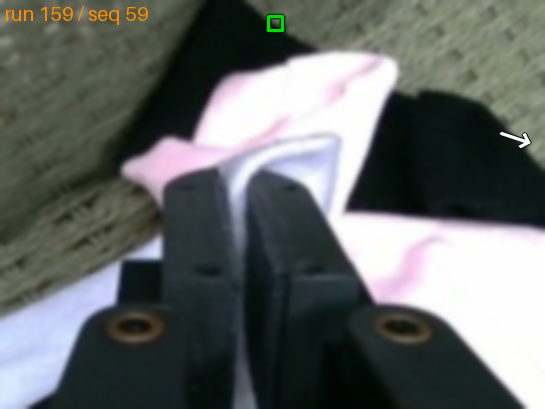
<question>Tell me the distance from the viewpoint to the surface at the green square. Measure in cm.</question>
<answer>It's roughly 25.0 cm from the lens.</answer>
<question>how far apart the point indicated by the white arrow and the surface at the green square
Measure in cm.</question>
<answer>Roughly 10.3 cm.</answer>
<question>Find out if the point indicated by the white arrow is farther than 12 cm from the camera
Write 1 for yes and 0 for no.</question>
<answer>1</answer>
